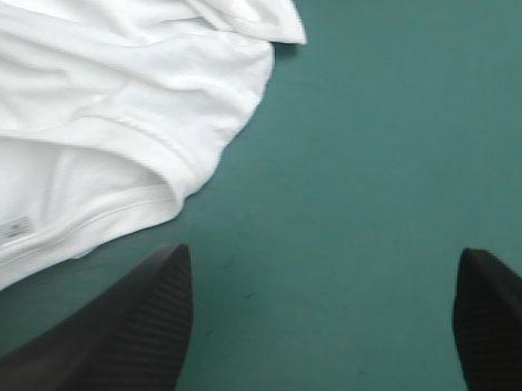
The gripper-frame move from the fingertips to the T-shirt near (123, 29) is 5.2 inches left, 0.6 inches up and 10.3 inches forward.
